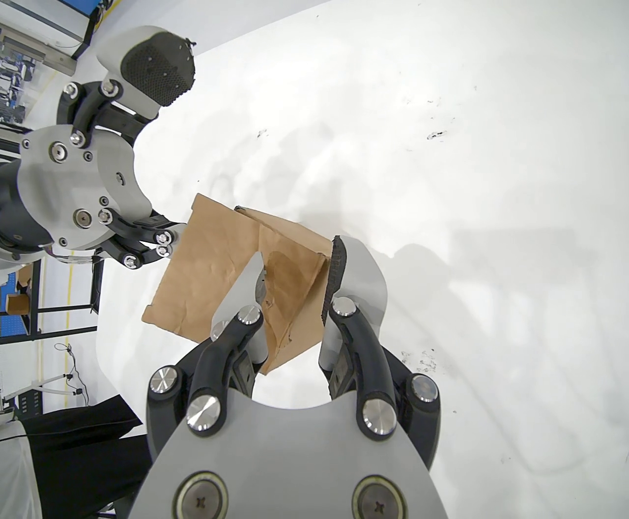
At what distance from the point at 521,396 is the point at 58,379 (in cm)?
317.2

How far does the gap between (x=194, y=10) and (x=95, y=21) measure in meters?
1.685

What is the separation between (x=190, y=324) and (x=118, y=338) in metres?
0.410

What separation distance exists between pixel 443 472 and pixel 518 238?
0.170m

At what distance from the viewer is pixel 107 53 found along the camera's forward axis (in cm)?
10.8

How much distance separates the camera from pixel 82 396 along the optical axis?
5.968ft

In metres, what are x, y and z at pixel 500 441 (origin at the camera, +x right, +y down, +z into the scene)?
(0.128, 0.123, 0.138)

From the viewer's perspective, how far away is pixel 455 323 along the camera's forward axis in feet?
0.516

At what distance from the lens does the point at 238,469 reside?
0.162 feet

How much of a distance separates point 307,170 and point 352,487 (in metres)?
0.220

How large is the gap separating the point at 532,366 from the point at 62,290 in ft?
10.024

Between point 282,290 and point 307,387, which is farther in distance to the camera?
point 307,387

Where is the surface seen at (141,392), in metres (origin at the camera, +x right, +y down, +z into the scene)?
(-0.263, 0.230, 0.372)

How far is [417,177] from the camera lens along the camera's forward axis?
0.573ft

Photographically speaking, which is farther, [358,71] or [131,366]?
[131,366]

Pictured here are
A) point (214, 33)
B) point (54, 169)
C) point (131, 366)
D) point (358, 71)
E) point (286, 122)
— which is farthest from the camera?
point (214, 33)

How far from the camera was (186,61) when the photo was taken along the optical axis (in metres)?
0.140

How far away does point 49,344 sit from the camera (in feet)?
7.320

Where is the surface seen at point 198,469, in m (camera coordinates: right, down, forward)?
(-0.023, 0.047, 0.049)

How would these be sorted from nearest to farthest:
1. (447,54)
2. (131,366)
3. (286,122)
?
(447,54) < (286,122) < (131,366)

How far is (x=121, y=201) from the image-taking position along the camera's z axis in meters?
0.143

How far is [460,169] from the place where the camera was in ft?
0.523

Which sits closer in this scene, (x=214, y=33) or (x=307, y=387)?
(x=307, y=387)
